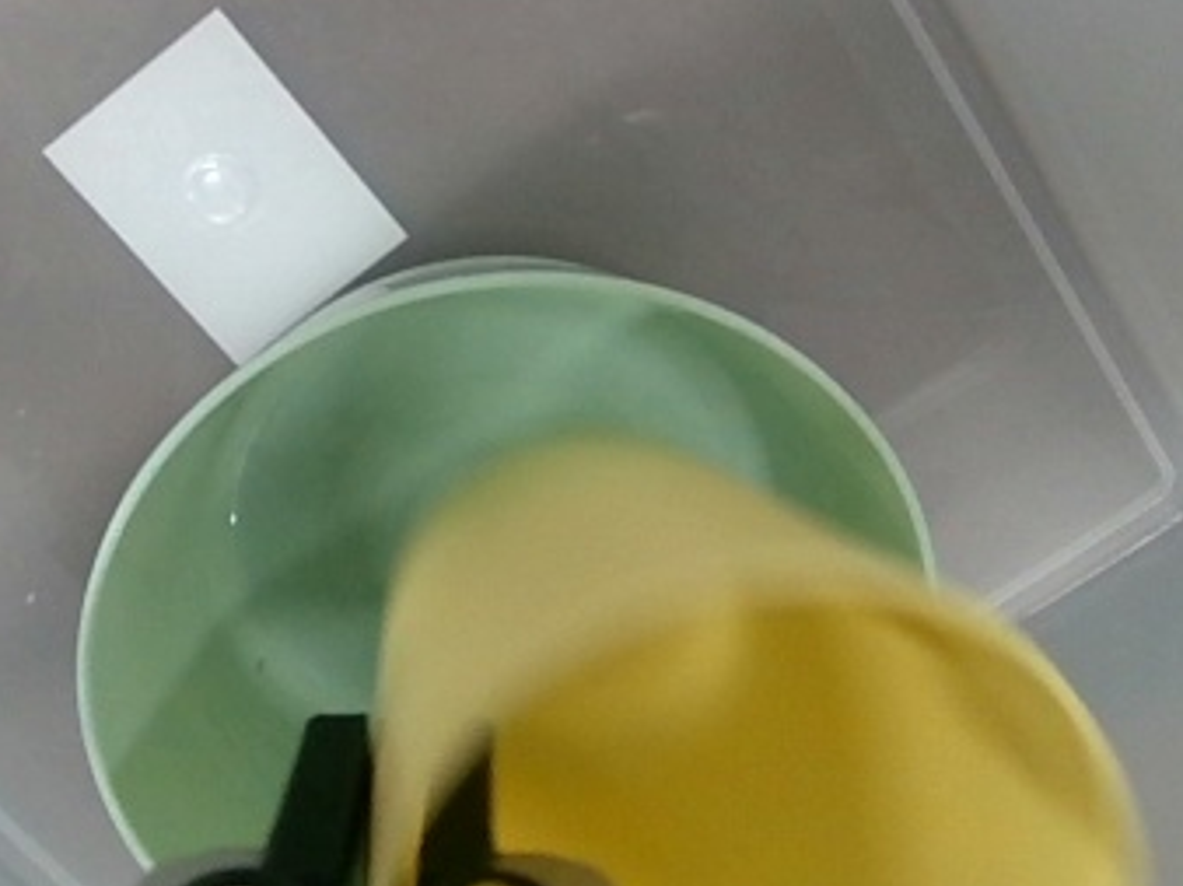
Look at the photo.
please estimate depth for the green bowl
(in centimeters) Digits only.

21.1

